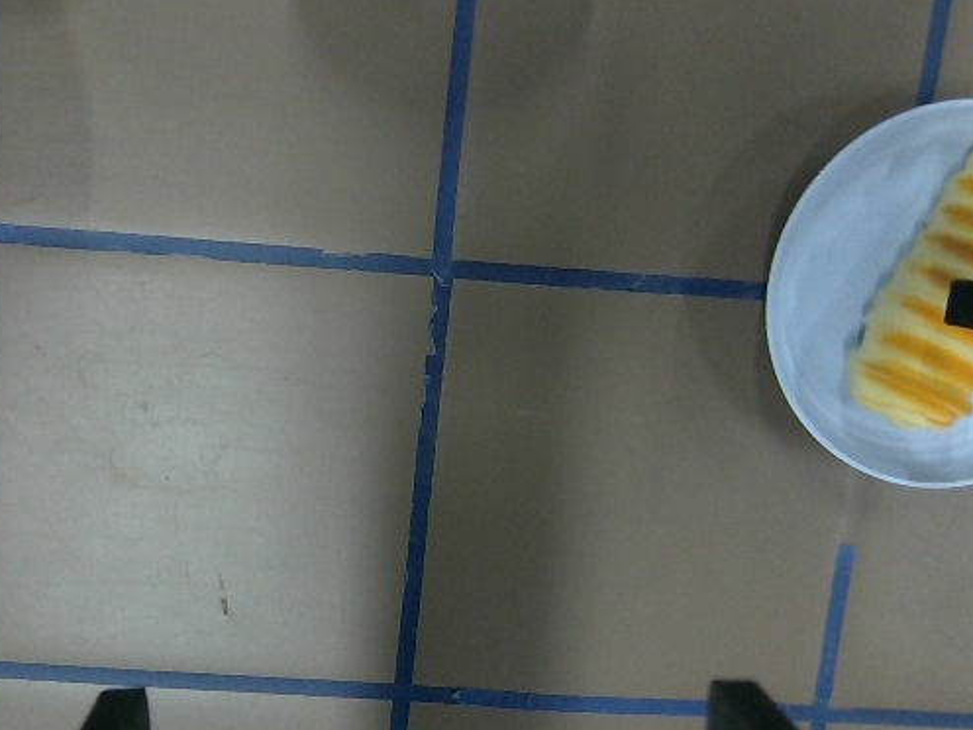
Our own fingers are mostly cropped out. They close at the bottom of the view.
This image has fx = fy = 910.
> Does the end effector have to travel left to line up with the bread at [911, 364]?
no
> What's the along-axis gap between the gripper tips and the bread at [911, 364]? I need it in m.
0.299 m ahead.
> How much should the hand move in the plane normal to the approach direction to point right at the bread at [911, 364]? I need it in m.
Move the gripper 0.263 m to the right and 0.030 m up.
